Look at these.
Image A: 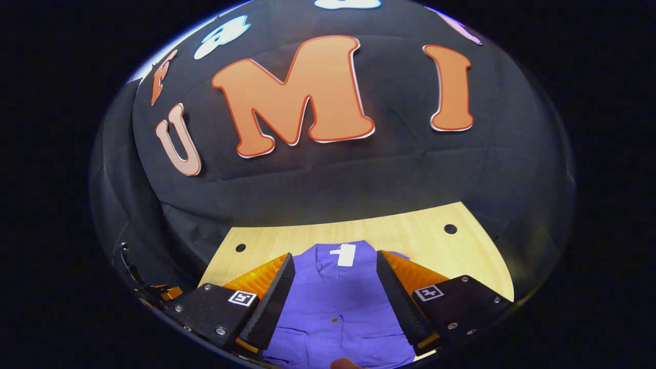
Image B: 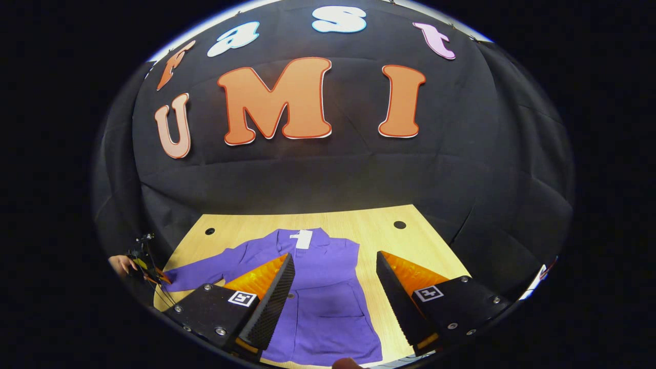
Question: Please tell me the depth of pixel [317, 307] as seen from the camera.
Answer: 12.0 inches

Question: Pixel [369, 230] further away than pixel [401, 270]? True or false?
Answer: true

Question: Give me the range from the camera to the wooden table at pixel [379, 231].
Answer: 23.8 inches

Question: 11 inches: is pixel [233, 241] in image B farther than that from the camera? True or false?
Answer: true

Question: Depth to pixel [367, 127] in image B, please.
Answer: 18.5 inches

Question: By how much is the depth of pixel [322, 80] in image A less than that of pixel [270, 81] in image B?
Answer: 3.2 inches

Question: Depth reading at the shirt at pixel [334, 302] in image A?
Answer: 13.1 inches

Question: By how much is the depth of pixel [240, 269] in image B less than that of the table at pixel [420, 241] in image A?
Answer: 3.1 inches

